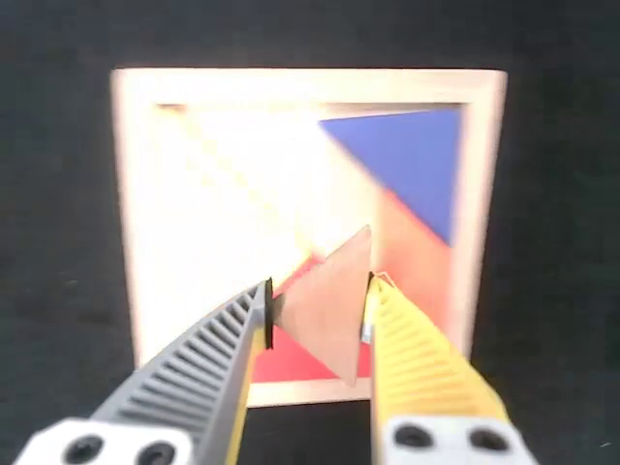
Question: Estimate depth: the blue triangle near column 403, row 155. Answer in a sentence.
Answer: The distance between the lens and the blue triangle near column 403, row 155 is 14.9 centimetres.

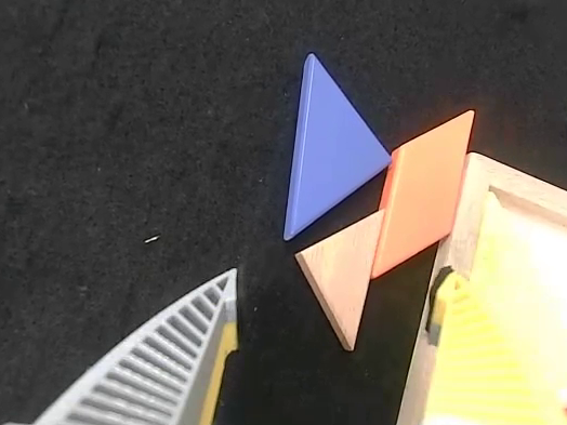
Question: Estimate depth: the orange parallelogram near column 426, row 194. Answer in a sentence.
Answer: The distance between the lens and the orange parallelogram near column 426, row 194 is 15.8 centimetres.

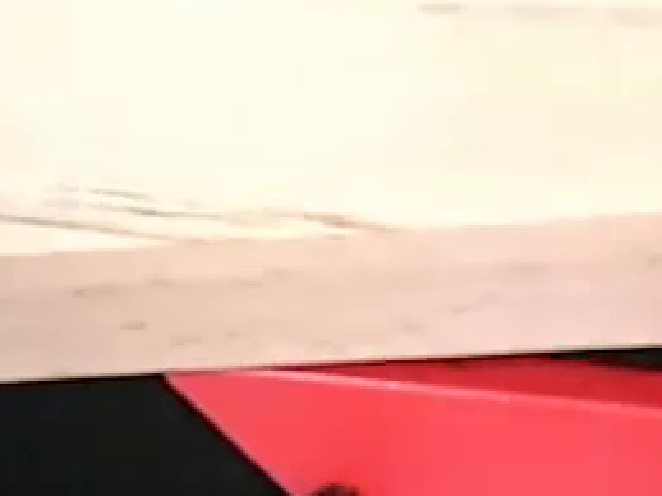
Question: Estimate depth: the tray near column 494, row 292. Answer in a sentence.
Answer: The distance between the lens and the tray near column 494, row 292 is 11.5 centimetres.

